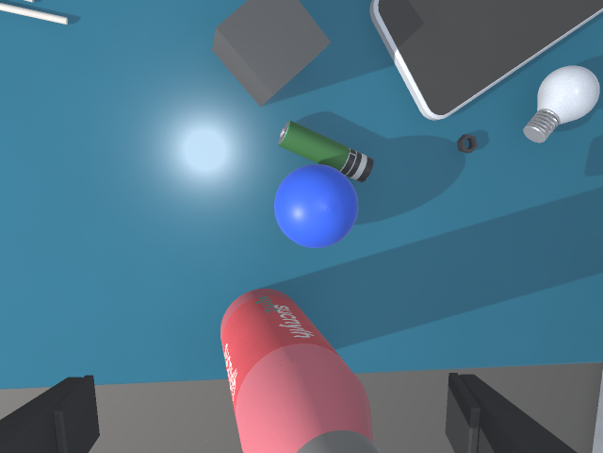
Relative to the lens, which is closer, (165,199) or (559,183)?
(165,199)

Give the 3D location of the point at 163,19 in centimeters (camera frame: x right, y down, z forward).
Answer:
(-6.7, -10.1, 22.2)

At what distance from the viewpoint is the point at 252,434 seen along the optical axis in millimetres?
143

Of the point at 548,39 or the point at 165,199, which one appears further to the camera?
the point at 548,39

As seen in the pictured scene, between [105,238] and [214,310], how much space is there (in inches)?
2.63

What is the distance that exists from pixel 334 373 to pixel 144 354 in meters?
0.129

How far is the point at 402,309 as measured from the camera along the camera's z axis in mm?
270

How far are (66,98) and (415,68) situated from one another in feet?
0.585

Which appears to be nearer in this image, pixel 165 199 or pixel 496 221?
pixel 165 199

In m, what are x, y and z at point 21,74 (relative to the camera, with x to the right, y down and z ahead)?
(-0.130, -0.070, 0.210)

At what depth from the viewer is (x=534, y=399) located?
1284 millimetres

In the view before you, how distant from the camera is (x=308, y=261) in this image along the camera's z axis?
0.253m

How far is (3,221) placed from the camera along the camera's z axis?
0.706 feet

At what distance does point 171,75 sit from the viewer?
22.6cm

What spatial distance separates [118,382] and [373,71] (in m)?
0.214

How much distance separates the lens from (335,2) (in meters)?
0.241

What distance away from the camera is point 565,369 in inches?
51.13
